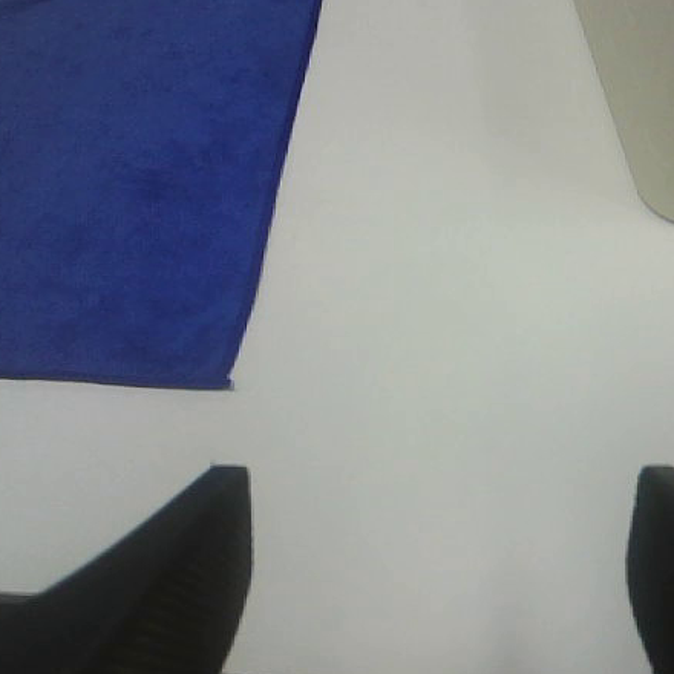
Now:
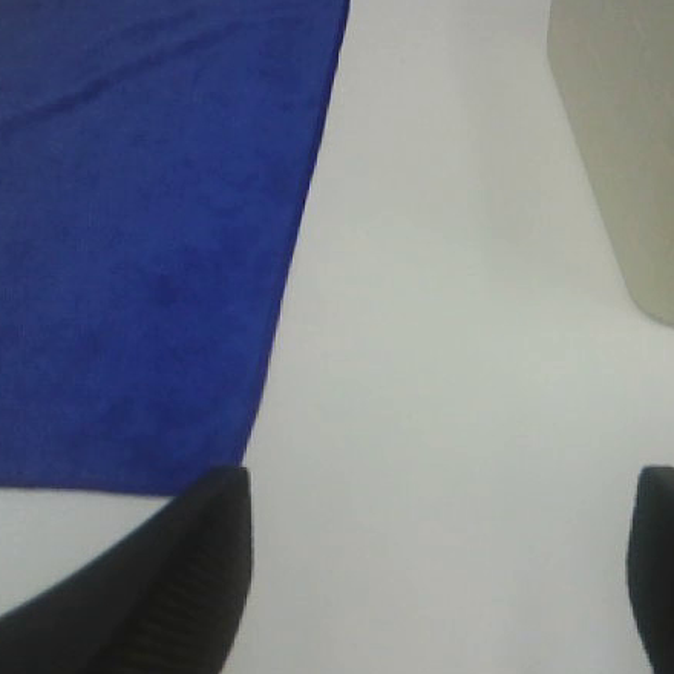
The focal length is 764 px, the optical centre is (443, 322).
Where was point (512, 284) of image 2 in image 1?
[513, 184]
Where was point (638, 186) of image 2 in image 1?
[647, 76]
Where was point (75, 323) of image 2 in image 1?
[62, 217]
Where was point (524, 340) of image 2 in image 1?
[525, 240]
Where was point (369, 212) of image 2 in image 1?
[366, 110]
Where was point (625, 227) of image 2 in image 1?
[632, 124]
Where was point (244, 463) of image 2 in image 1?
[239, 358]
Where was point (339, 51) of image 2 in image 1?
out of view
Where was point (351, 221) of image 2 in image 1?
[346, 119]
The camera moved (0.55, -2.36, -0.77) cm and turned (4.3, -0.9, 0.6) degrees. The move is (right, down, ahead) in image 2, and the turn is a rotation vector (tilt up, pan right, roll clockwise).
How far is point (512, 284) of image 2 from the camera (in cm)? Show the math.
Same point in image 1: (513, 184)
Lens distortion: small
Corrected for the turn = (513, 184) rotated by (-4.3, 0.9, -0.6) degrees = (523, 242)
Disparity in y = 242 − 284 = -42 px
Pixels from centre = 242 − 322 = -80 px
Depth = (focal length × move down − pixels from centre × move ahead) / disparity = (764 × (-2.36) − (-80) × (-0.77)) / (-42) = (-1803.04 − 61.6) / (-42) = -1864.64 / (-42) = 44.4 cm
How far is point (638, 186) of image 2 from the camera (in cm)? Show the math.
Same point in image 1: (647, 76)
Lens distortion: small
Corrected for the turn = (647, 76) rotated by (-4.3, 0.9, -0.6) degrees = (653, 135)
Disparity in y = 135 − 186 = -51 px
Pixels from centre = 135 − 322 = -187 px
Depth = (focal length × move down − pixels from centre × move ahead) / disparity = (764 × (-2.36) − (-187) × (-0.77)) / (-51) = (-1803.04 − 143.99) / (-51) = -1947.03 / (-51) = 38.2 cm
